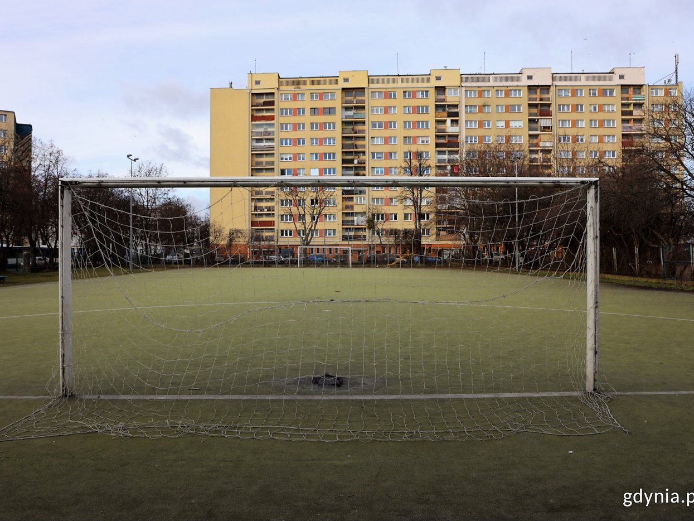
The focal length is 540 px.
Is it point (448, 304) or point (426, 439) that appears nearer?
point (426, 439)

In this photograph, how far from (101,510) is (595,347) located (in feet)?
16.5

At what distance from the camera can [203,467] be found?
12.9 ft

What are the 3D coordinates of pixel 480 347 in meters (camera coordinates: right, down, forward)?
(2.18, 1.42, 8.85)

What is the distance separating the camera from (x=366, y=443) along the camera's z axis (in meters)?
4.48

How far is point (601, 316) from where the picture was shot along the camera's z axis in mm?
12711

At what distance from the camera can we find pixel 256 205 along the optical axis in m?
10.9

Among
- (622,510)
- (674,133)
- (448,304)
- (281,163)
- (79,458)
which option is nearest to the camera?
(622,510)

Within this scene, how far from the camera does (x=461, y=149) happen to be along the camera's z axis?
52.7m

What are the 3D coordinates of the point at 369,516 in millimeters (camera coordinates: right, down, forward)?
(135, 1524, 3218)

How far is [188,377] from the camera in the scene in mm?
6853

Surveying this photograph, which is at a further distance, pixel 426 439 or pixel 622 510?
pixel 426 439

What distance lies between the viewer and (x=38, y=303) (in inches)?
619

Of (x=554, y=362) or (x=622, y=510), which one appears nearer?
(x=622, y=510)

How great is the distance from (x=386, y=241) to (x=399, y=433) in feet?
35.8

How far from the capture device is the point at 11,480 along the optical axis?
3.69m

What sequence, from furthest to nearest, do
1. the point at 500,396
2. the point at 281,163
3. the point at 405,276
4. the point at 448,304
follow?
the point at 281,163
the point at 405,276
the point at 448,304
the point at 500,396

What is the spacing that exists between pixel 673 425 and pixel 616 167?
28.2 m

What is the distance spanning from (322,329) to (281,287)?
40.7ft

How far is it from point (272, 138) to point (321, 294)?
2460 inches

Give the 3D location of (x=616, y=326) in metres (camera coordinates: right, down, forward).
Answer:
(5.55, 1.36, 11.23)

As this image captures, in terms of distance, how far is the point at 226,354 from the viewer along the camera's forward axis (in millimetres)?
8229

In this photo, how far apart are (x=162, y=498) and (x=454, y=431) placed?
2543mm
